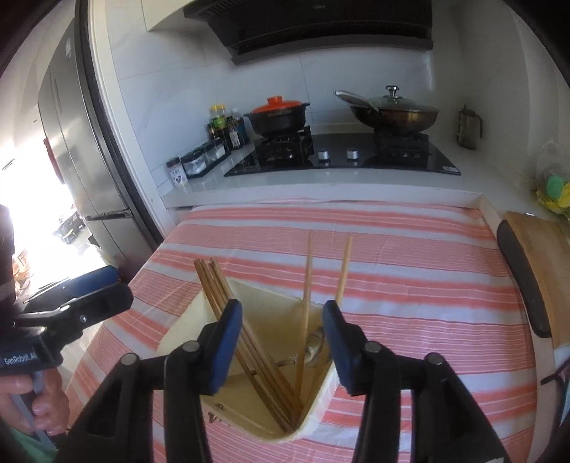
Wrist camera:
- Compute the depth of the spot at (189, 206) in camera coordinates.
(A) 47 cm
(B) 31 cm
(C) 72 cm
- (C) 72 cm
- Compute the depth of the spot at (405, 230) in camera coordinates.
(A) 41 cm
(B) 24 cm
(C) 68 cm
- (A) 41 cm
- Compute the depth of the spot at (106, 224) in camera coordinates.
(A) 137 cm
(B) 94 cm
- (B) 94 cm
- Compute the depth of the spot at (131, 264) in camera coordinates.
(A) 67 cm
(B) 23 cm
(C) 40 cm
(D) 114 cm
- (D) 114 cm
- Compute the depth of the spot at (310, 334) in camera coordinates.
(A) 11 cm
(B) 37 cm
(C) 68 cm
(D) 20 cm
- (D) 20 cm
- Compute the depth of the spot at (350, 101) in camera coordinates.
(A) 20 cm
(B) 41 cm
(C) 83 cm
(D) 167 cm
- (B) 41 cm
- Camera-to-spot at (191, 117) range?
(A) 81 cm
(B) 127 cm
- (A) 81 cm
